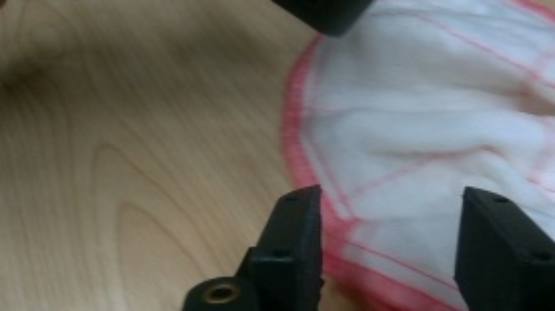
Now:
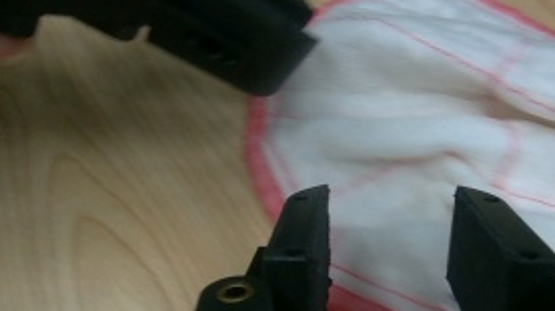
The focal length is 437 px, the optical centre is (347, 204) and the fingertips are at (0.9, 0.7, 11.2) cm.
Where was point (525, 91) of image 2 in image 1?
out of view
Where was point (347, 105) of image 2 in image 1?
[384, 99]
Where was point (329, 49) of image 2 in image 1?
[368, 45]
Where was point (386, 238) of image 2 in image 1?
[423, 229]
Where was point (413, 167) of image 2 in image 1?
[449, 161]
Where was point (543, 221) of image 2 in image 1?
out of view
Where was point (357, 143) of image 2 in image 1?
[394, 137]
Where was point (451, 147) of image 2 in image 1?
[488, 141]
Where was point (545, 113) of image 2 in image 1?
out of view
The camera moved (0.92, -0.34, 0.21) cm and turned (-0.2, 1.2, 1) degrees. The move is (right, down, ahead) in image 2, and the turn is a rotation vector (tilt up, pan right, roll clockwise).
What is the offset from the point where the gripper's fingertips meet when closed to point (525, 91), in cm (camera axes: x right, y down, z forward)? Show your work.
Match in image 1: out of view, so can't triangulate
Estimated depth ≈ 14.0 cm
Right of the camera = (x − centre x) × depth / focal length = (525 − 347) × 14.0 / 437 = 5.7 cm
Down from the camera = (y − centre y) × depth / focal length = (91 − 204) × 14.0 / 437 = -3.6 cm
From the fingertips = (right, down, depth) − fingertips = (5.7, -3.6, 14.0) − (0.9, 0.7, 11.2) = (4.8, -4.3, 2.8) cm
Between the fingers? no
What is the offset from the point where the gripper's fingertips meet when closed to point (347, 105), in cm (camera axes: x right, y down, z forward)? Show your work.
Match in image 1: (384, 99)
Lens distortion: small
With the camera's turn undone = (384, 99) rotated by (0.2, -1.2, -1) degrees = (373, 97)
Shift in x = 373 − 347 = 26 px
Pixels from centre = 373 − 347 = 26 px
Depth = (focal length × move right − pixels from centre × move ahead) / shift = (437 × 0.92 − 26 × 0.21) / 26 = (402.04 − 5.46) / 26 = 396.58 / 26 = 15.3 cm
Right of the camera = (x − centre x) × depth / focal length = (347 − 347) × 15.3 / 437 = 0.0 cm
Down from the camera = (y − centre y) × depth / focal length = (105 − 204) × 15.3 / 437 = -3.5 cm
From the fingertips = (right, down, depth) − fingertips = (0.0, -3.5, 15.3) − (0.9, 0.7, 11.2) = (-0.9, -4.2, 4.1) cm
Between the fingers? no
